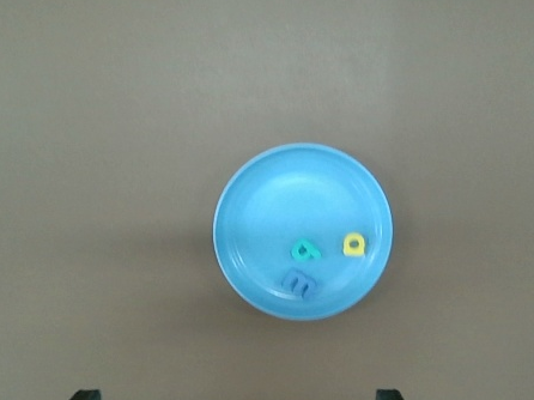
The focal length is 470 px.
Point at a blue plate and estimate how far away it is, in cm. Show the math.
Position in the image: (304, 222)
Edge pixels: (240, 294), (365, 168)
Apparent span = sqrt((365 - 240)**2 + (294 - 168)**2) = 177 px
Actual span ~ 19.7 cm
Distance from the camera = focal length * actual span / apparent span = 470 * 19.7 / 177 = 52.3 cm
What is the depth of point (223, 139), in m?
0.523
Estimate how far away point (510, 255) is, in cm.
53.9
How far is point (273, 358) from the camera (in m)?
0.563
